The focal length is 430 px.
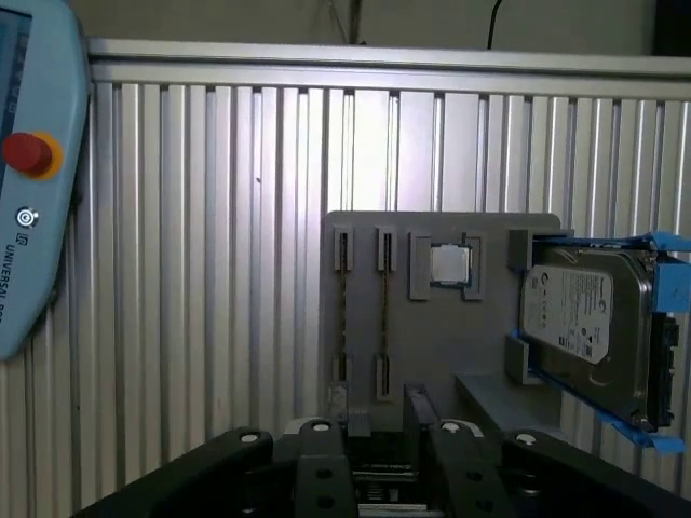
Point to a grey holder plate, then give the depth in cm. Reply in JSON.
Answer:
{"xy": [433, 356], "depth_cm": 37.4}

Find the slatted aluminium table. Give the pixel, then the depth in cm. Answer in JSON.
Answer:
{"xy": [217, 271], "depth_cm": 37.3}

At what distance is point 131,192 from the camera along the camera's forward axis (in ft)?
1.204

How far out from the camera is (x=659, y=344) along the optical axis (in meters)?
0.226

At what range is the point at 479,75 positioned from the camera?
0.368m

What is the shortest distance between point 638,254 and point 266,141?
285 millimetres

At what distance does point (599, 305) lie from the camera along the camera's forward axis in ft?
0.865

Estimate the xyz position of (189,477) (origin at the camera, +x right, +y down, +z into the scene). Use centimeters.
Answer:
(-3.4, 4.6, 9.1)

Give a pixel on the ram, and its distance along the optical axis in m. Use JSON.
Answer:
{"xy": [383, 314], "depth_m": 0.369}

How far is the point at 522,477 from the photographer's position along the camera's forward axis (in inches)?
4.15

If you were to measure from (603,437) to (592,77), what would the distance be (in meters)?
0.327

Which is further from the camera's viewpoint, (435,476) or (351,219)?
(351,219)

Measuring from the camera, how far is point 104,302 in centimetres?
37.2

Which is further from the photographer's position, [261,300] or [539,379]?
[261,300]

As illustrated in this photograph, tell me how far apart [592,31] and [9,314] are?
1.066 m

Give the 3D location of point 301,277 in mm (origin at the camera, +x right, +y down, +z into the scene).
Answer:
(-39, 12, 377)

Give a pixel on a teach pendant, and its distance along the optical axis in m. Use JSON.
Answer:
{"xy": [32, 163], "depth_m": 0.314}

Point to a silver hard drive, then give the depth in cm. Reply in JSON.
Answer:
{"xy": [583, 314], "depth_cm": 28.0}

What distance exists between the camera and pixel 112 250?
37.0 cm

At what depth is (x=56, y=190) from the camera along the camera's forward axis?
1.099ft

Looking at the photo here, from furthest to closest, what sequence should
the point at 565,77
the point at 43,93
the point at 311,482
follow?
the point at 565,77
the point at 43,93
the point at 311,482

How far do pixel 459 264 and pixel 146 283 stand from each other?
0.891 feet

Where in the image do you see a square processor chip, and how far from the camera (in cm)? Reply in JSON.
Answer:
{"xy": [448, 262], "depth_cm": 36.2}
